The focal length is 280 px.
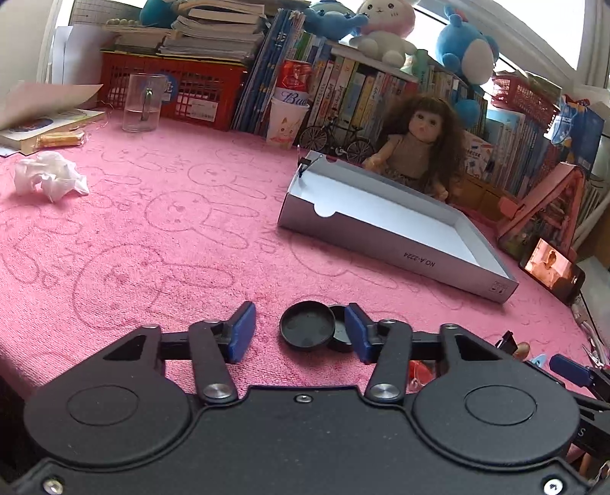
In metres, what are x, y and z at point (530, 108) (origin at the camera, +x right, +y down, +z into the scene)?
(0.631, -0.366, 0.534)

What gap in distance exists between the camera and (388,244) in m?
0.273

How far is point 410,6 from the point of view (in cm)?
51.2

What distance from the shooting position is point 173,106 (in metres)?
0.545

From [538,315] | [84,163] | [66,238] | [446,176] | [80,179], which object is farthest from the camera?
[446,176]

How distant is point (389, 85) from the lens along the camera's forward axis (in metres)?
0.563

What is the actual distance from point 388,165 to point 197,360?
564mm

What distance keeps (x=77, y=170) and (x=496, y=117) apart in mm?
932

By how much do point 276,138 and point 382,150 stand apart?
218 millimetres

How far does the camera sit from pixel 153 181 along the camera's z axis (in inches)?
11.09

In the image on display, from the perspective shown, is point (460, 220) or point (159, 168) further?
point (460, 220)

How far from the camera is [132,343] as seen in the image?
80 millimetres

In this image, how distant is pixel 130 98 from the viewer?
1.261 ft

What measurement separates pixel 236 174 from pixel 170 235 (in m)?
0.172

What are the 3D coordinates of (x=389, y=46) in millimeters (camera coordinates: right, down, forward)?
(205, -465, 544)

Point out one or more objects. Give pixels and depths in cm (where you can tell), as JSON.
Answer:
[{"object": "clear glass cup", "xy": [142, 103]}, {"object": "small black round jar", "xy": [340, 335]}, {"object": "black binder clip", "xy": [303, 164], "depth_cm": 37.2}, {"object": "round black plastic lid", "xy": [307, 329], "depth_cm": 16.2}, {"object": "pink terry-cloth tabletop", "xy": [160, 236], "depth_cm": 21.1}, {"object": "brown-haired doll", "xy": [417, 149], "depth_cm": 52.4}]

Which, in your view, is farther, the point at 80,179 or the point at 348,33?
the point at 348,33

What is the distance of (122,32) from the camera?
1.434 feet
